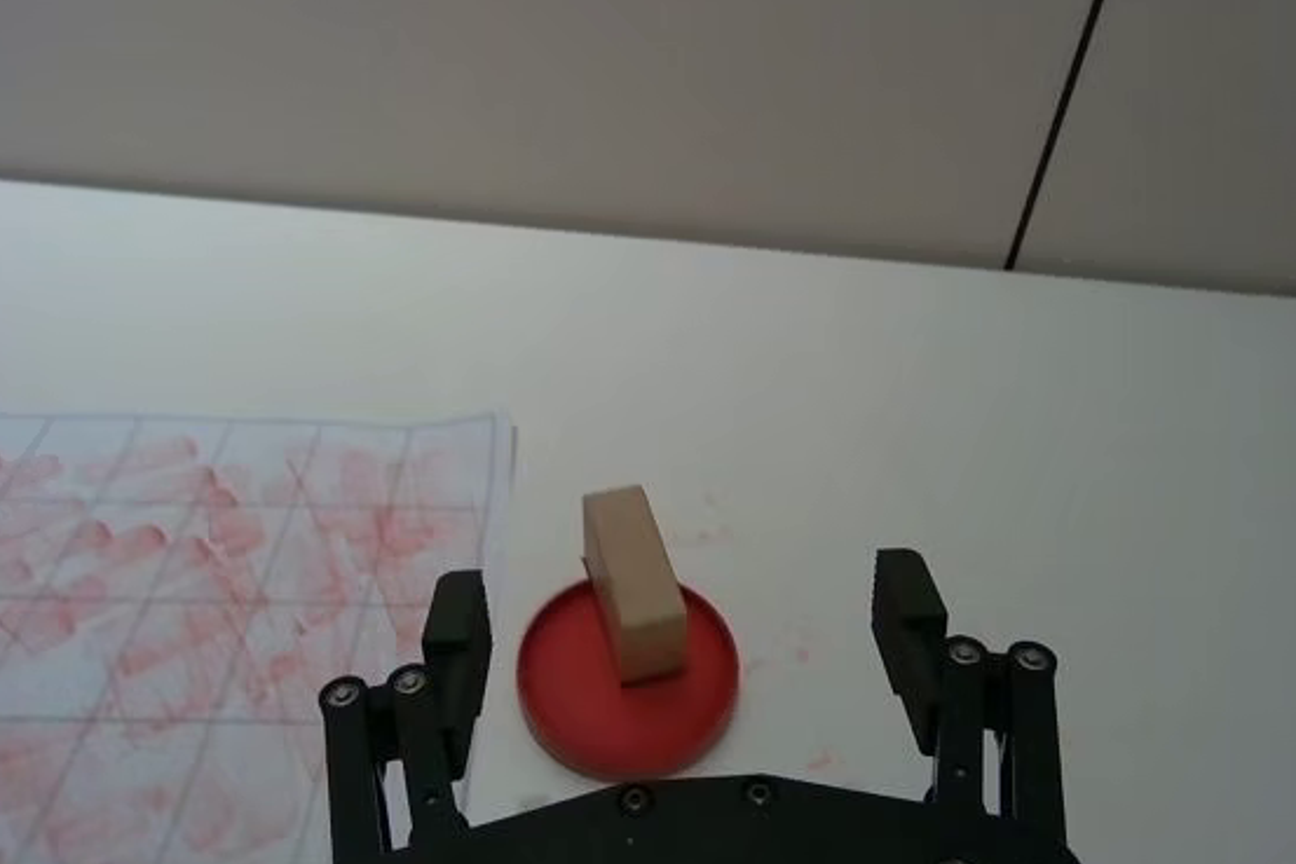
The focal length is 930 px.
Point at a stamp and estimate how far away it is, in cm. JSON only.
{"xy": [631, 588], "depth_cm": 24.6}
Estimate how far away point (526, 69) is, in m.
0.393
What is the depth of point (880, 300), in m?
0.410
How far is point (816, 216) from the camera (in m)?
0.430
